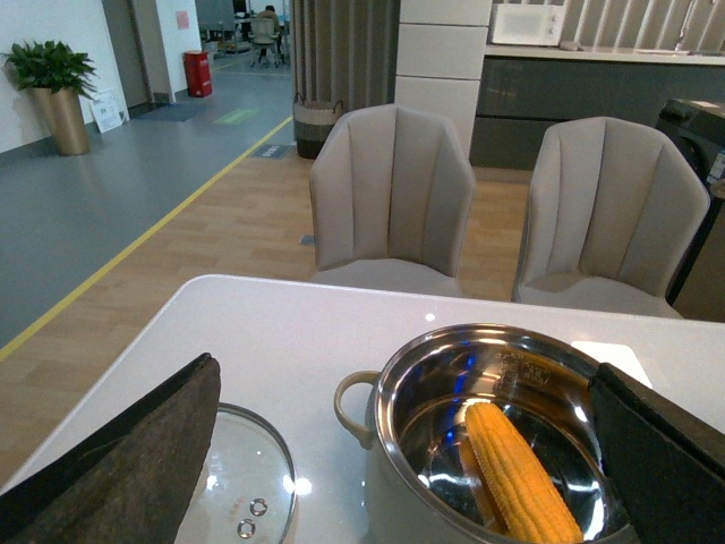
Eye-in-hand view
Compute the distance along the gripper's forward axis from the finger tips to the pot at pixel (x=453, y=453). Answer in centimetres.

approx. 22.8 centimetres

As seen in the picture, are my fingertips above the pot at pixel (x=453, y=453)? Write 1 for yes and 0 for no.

1

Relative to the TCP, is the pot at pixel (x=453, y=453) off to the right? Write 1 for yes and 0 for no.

1

